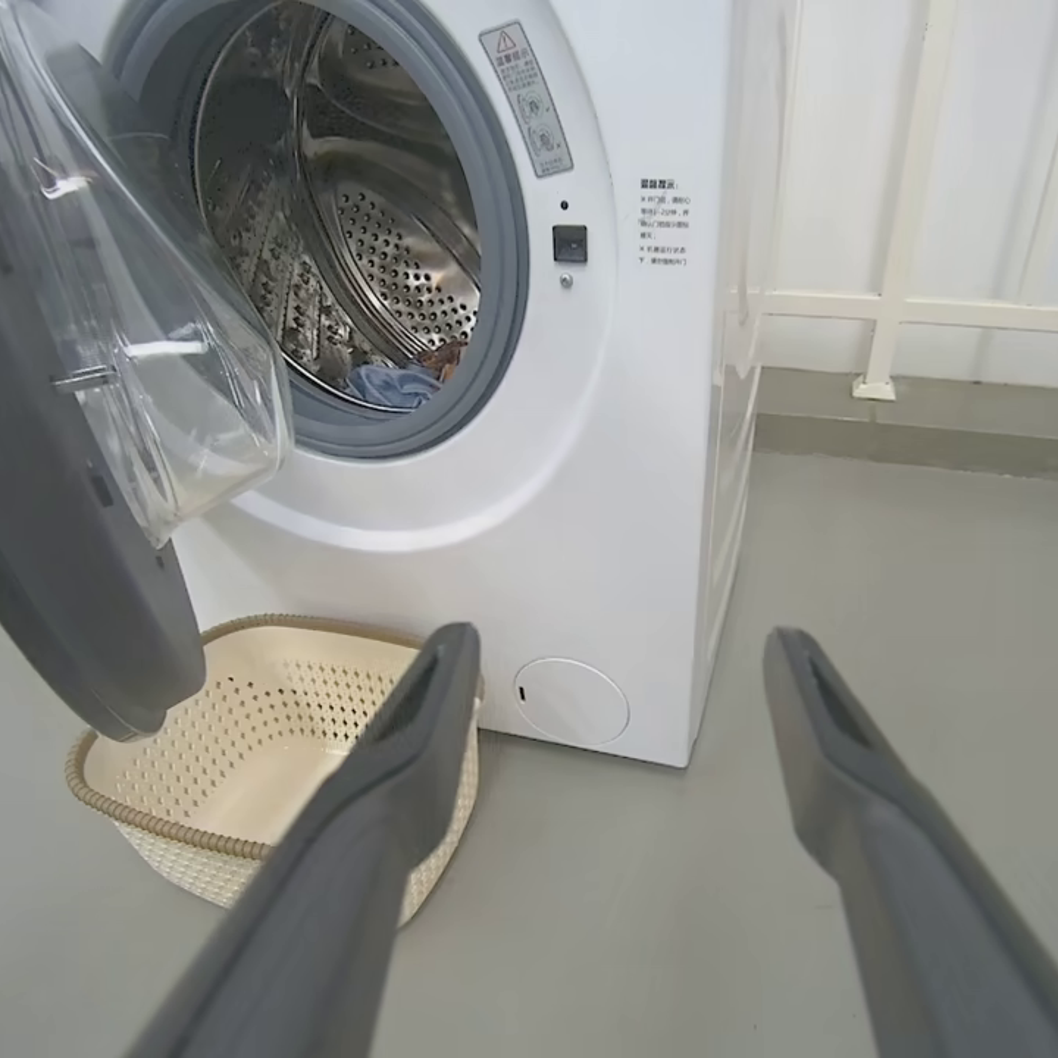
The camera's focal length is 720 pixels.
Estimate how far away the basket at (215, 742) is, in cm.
56.2
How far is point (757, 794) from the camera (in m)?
0.617
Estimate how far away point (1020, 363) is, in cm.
119.6
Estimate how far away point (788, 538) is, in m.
0.988
